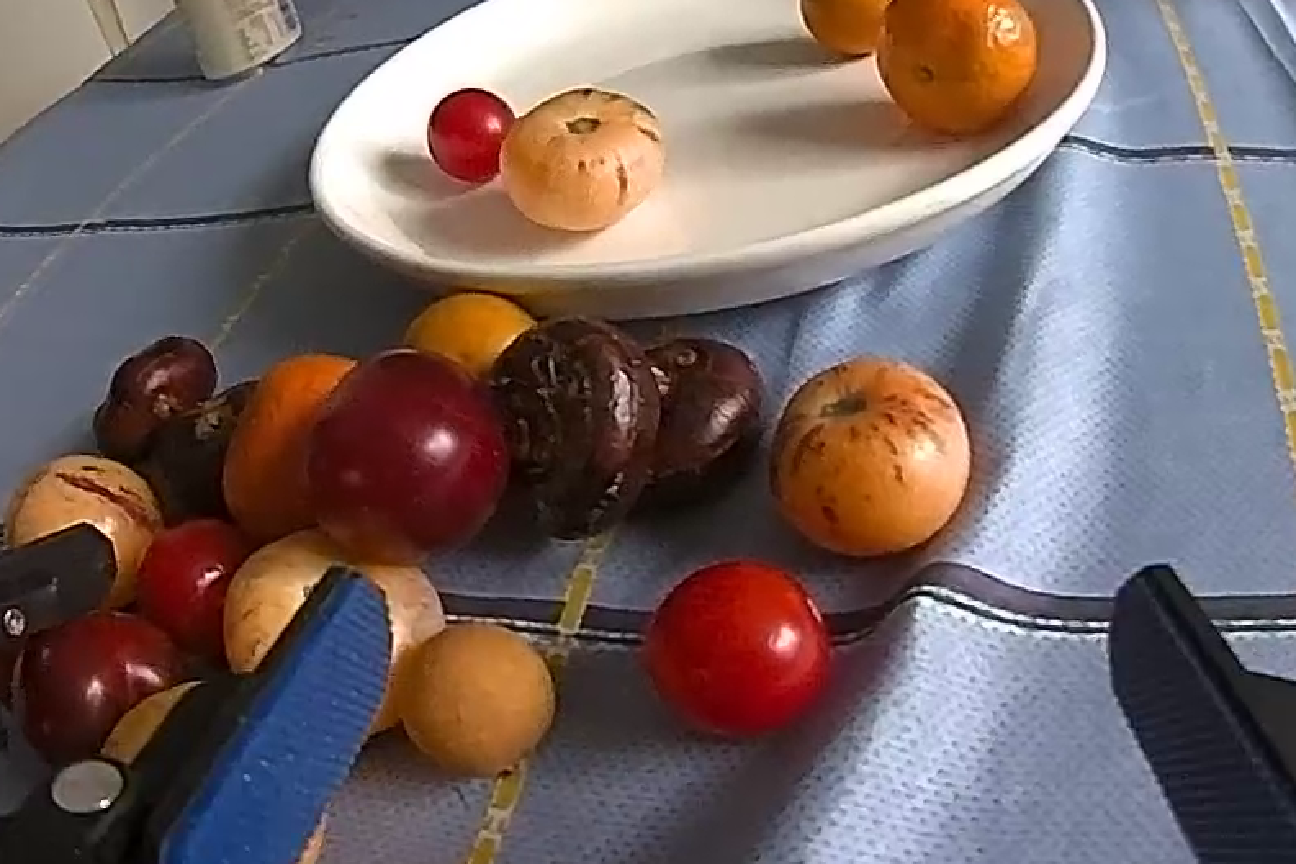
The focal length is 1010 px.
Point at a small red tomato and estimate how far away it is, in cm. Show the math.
Position in the image: (740, 657)
Endpoints: (656, 690), (817, 609)
Apparent size = √((817 - 656)² + (690 - 609)²) = 180 px
Physical size ≈ 3.0 cm
Distance = focal length × physical size / apparent size = 1010 × 3.0 / 180 = 16.8 cm
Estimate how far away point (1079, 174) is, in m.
0.29
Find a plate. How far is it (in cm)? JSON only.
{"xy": [794, 177], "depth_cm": 29.9}
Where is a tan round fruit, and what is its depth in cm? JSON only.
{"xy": [477, 694], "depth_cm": 15.6}
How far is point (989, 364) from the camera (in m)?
0.23
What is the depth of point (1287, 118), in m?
0.30
